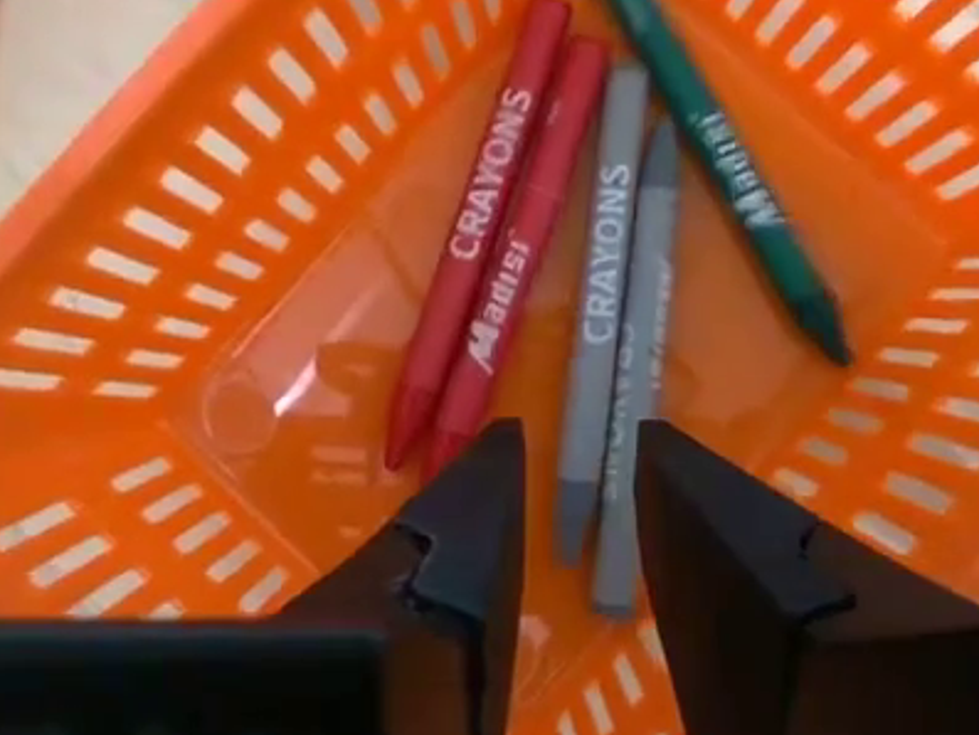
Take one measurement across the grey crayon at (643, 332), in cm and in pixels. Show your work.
True span ≈ 8.7 cm
Edge pixels: (610, 614), (668, 122)
Span in pixels = √((668 - 610)² + (614 - 122)²) = 495 px
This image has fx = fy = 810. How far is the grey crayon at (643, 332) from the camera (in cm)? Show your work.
Distance from the camera = focal length × true span / span in pixels = 810 × 8.7 / 495 = 14.2 cm
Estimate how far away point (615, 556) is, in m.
0.14
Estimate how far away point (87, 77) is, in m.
0.15
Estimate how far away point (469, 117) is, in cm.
15.1
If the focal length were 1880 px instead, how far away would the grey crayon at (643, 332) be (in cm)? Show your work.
Distance from the camera = focal length × true span / span in pixels = 1880 × 8.7 / 495 = 33.0 cm
